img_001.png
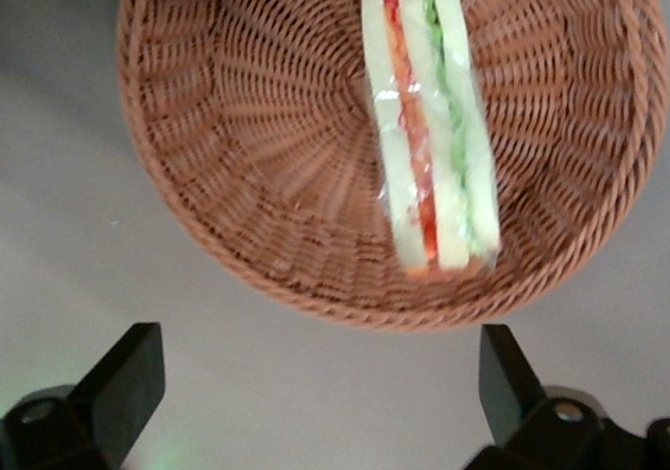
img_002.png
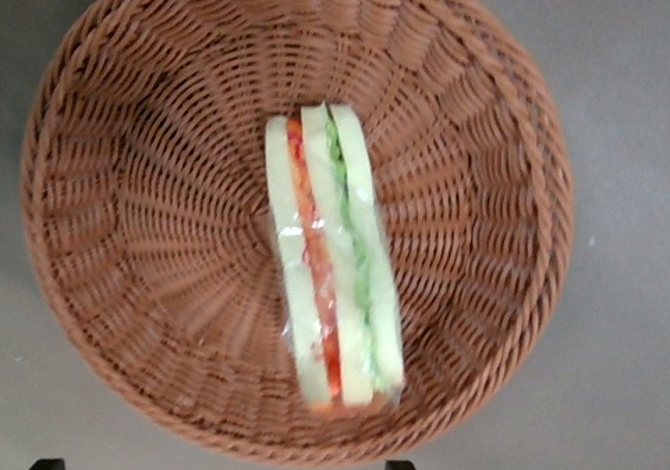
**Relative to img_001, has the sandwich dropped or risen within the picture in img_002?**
dropped

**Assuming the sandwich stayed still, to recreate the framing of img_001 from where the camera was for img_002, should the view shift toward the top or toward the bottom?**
toward the bottom

